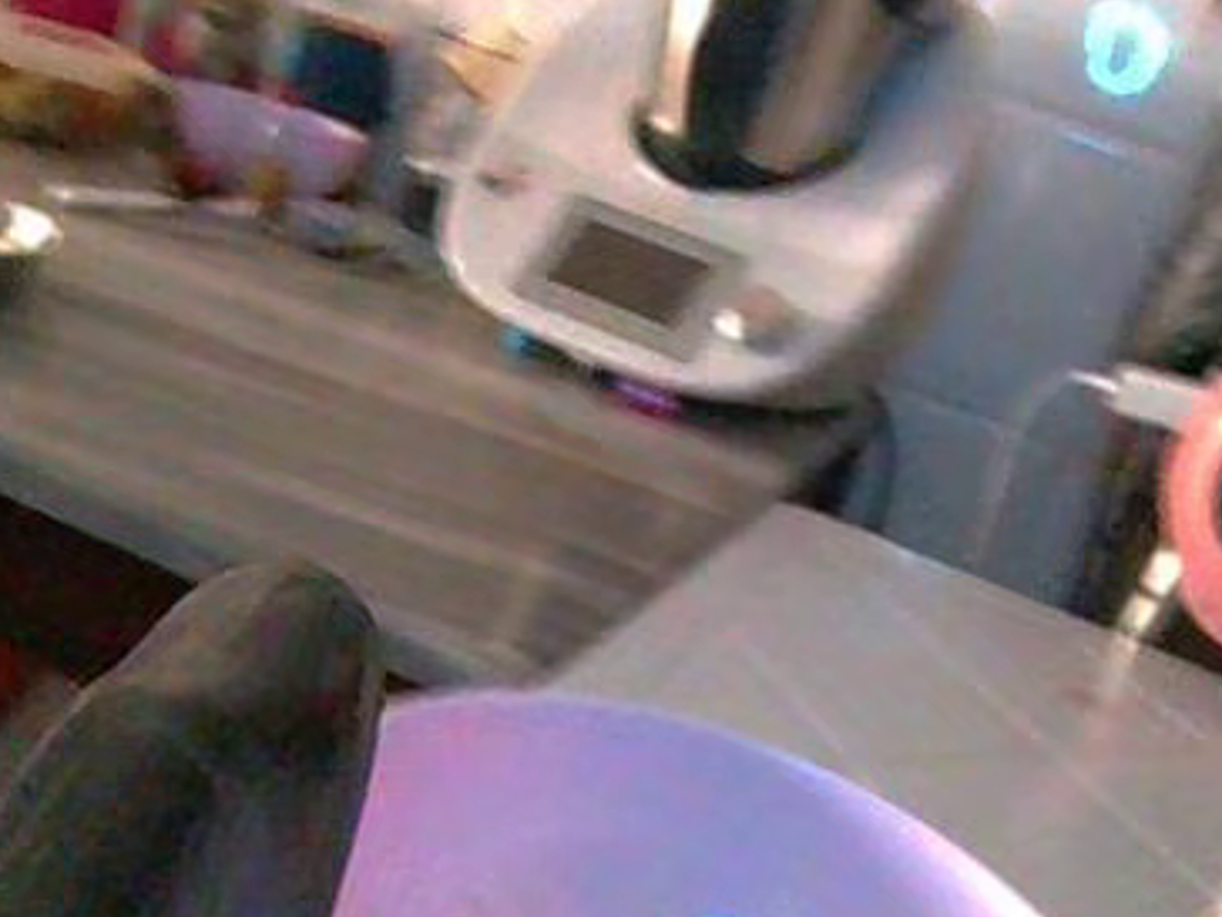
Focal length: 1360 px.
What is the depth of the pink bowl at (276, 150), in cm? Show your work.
Real size ~ 13.0 cm
Opposite edges: (180, 126), (355, 170)
Size in the image = sqrt((355 - 180)**2 + (170 - 126)**2) = 180 px
Distance = focal length * real size / size in the image = 1360 * 13.0 / 180 = 98.2 cm
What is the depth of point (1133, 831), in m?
0.466
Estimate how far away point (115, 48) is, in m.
1.019
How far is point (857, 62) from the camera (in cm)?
83.6
